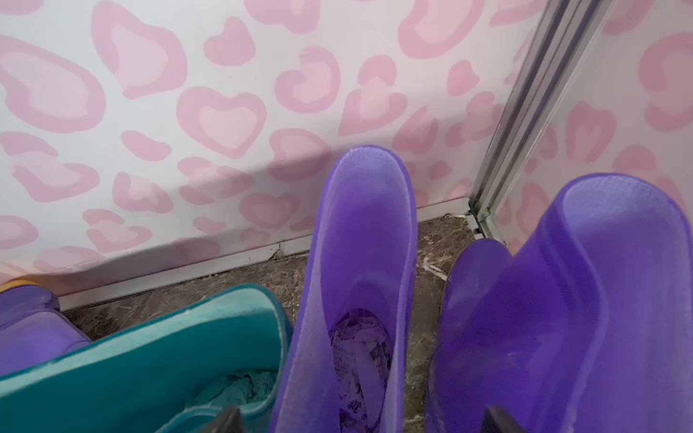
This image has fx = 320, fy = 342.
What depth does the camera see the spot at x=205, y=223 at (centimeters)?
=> 40.3
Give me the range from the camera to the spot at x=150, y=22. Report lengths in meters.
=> 0.231
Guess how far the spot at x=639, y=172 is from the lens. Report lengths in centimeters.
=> 25.3
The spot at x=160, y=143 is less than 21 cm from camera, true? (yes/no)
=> No
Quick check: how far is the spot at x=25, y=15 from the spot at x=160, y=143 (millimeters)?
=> 108
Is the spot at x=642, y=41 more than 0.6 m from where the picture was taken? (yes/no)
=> No
